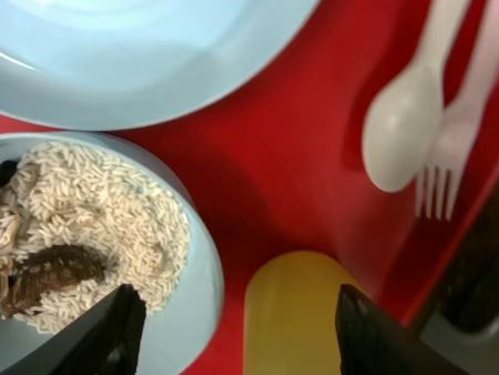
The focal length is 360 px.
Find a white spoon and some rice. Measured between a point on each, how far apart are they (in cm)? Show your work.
White spoon: at (403, 119), depth ≈ 16.1 cm
Rice: at (95, 204), depth ≈ 16.0 cm
Offset in the image plane ≈ 14.3 cm
Depth offset = 16.1 - 16.0 = 0.1 cm
Distance = sqrt(offset in the image plane^2 + depth offset^2) = sqrt(14.3^2 + 0.1^2) = 14.3 cm
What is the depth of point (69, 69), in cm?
14.7
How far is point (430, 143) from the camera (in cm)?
17.0
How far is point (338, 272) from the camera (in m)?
0.18
